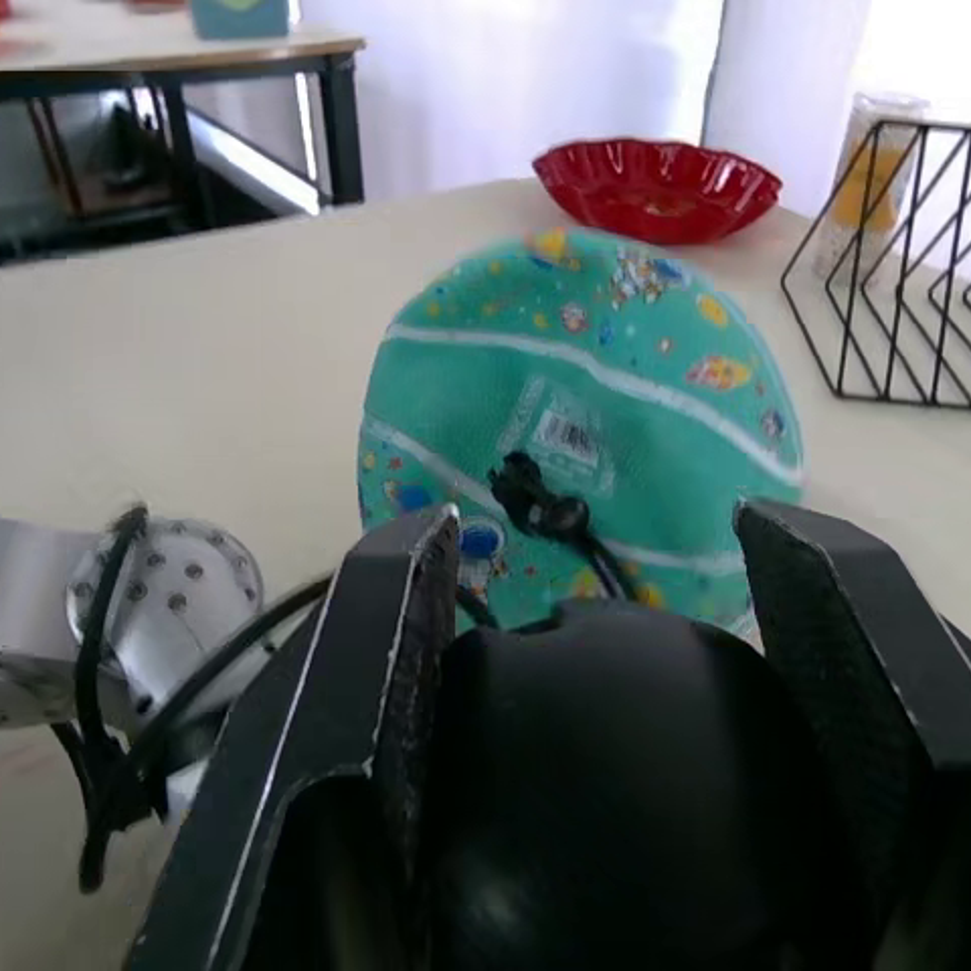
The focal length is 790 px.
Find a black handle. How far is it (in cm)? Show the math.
Pixel: (563, 514)
Endpoints: (495, 469), (632, 580)
Size in pixels = sqrt((632 - 495)**2 + (580 - 469)**2) = 176 px
Real size ~ 6.1 cm
Depth = focal length * real size / size in pixels = 790 * 6.1 / 176 = 27.4 cm
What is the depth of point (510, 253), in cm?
29.6
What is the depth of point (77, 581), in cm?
23.8
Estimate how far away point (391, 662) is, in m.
0.06
